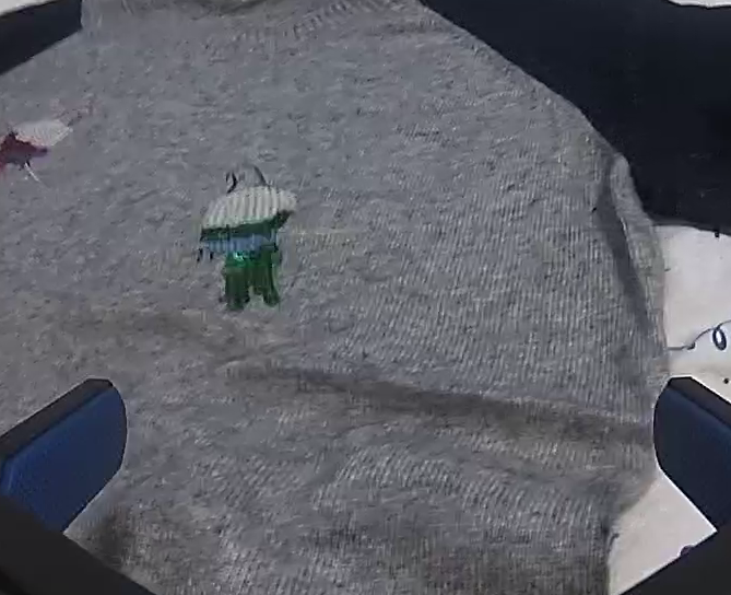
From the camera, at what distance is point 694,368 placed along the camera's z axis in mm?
209

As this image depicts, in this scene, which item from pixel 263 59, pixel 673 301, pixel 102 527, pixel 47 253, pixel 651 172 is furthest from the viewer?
pixel 263 59

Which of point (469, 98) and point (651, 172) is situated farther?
point (469, 98)

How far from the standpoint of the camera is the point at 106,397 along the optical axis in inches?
4.86

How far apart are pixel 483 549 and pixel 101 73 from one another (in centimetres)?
31.7

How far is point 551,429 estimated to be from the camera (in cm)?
20.3

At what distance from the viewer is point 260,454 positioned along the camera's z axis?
0.693ft

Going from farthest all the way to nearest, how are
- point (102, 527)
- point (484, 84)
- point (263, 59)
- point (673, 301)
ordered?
point (263, 59)
point (484, 84)
point (673, 301)
point (102, 527)

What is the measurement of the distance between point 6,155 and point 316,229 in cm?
17.2

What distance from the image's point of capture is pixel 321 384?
229mm

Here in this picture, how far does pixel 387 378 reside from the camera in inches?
8.85

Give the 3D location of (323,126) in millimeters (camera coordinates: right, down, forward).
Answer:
(-17, -68, 323)

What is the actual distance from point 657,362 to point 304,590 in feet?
0.345

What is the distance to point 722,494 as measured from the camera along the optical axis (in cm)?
10.6

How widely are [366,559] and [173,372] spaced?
0.300 feet

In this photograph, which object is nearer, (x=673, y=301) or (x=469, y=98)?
(x=673, y=301)

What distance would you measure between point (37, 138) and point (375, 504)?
26.0 cm

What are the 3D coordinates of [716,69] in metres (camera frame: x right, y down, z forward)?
(0.133, -0.084, 0.281)

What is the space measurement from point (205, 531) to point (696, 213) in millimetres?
174

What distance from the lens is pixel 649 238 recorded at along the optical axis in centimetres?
23.2

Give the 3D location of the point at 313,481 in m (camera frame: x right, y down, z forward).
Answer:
(-0.013, 0.045, 0.198)

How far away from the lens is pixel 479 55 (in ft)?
1.102

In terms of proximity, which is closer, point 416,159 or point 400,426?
point 400,426
